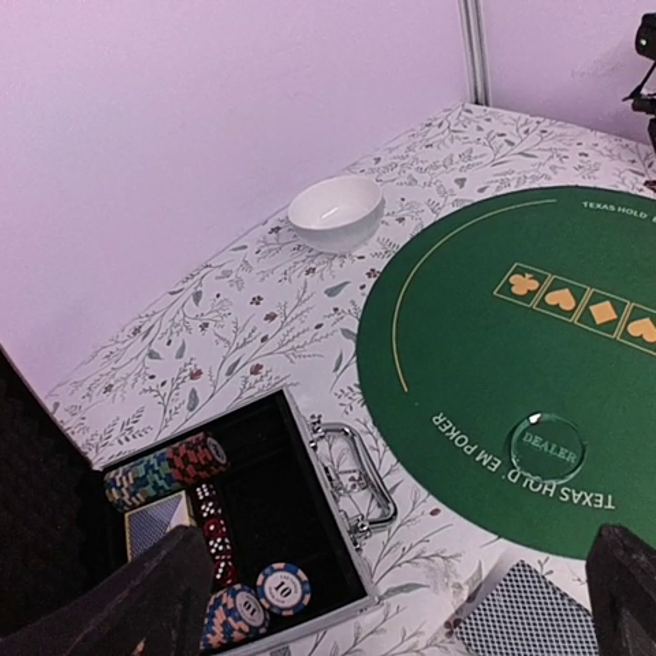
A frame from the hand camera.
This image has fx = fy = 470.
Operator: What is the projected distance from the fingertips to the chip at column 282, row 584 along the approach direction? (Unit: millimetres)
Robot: ~117 mm
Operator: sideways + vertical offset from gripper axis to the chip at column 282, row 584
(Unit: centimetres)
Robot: Left 8.3 cm; down 20.4 cm
